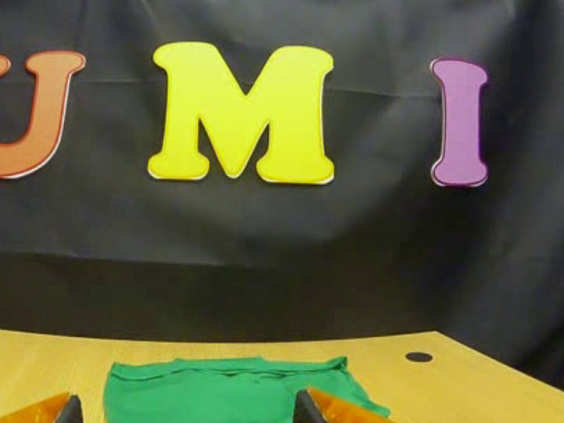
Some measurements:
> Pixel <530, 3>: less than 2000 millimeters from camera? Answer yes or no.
Yes.
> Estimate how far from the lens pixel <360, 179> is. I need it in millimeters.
Somewhere near 810 millimeters.
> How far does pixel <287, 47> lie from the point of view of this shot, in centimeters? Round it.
Looks like 81 centimeters.
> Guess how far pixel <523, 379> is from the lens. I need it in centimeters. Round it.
Close to 63 centimeters.
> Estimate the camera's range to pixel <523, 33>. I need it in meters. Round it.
Pixel <523, 33> sits about 0.83 meters away.
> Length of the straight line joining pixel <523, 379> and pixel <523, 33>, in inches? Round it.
About 32 inches apart.
